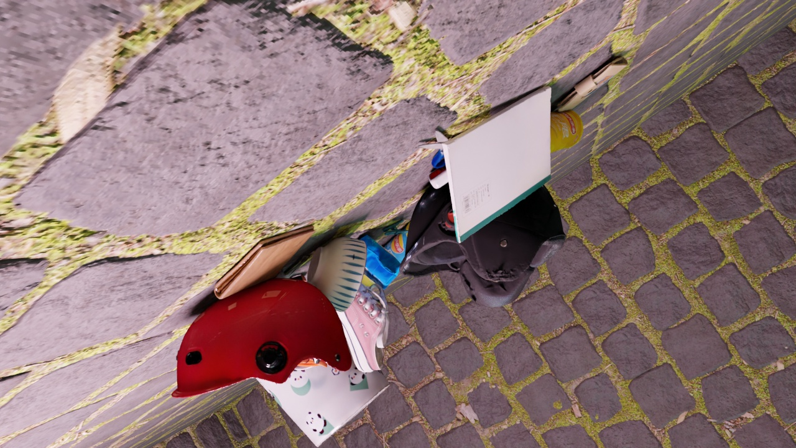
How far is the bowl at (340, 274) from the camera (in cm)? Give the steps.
Edge pixels: (339, 237), (339, 311)
True size ≈ 11.4 cm
Size in pixels = 311 - 237 = 74 px
Focal length ≈ 570 px
Depth = focal length · true size / size in pixels = 570 · 11.4 / 74 = 87.8 cm
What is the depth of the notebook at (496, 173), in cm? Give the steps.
Edge pixels: (550, 88), (459, 240)
True size ≈ 24.6 cm
Size in pixels = √((550 - 459)² + (240 - 88)²) = 177 px
Depth = focal length · true size / size in pixels = 570 · 24.6 / 177 = 79.2 cm
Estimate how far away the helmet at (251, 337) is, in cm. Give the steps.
Edge pixels: (176, 356), (342, 325)
True size ≈ 23.5 cm
Size in pixels = √((342 - 176)² + (356 - 325)²) = 169 px
Depth = focal length · true size / size in pixels = 570 · 23.5 / 169 = 79.3 cm
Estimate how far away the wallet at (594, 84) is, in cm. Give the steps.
Edge pixels: (556, 111), (623, 57)
True size ≈ 14.3 cm
Size in pixels = √((623 - 556)² + (111 - 57)²) = 86 px
Depth = focal length · true size / size in pixels = 570 · 14.3 / 86 = 94.8 cm
